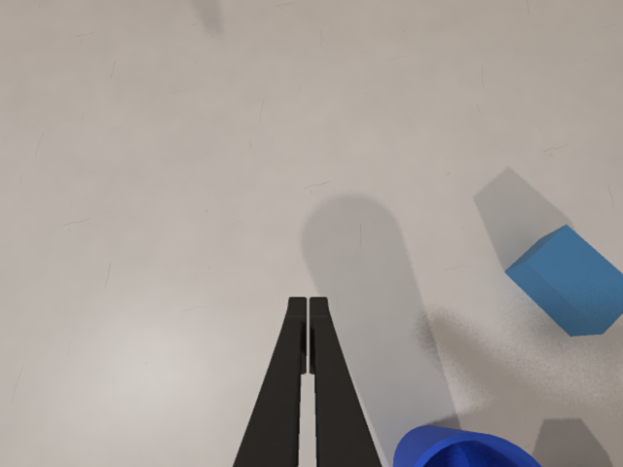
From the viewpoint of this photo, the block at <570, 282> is 227 millimetres away.
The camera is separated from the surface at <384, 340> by 251 millimetres.
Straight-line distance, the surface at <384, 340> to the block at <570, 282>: 120 millimetres.
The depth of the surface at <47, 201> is 294 millimetres.
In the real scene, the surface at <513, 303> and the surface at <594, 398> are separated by 72 millimetres, point to point.
